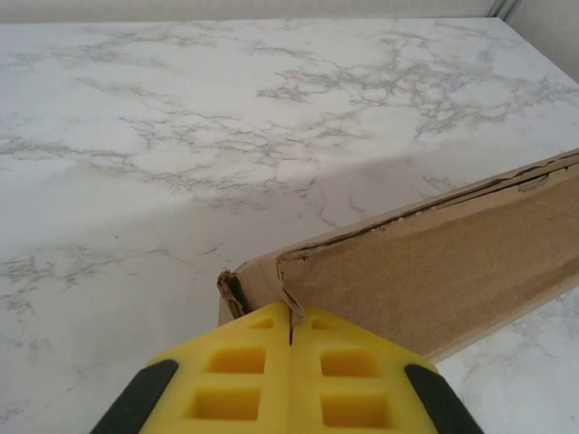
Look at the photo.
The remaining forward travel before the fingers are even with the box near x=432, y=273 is 2.7 centimeters.
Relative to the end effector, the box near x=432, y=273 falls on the right.
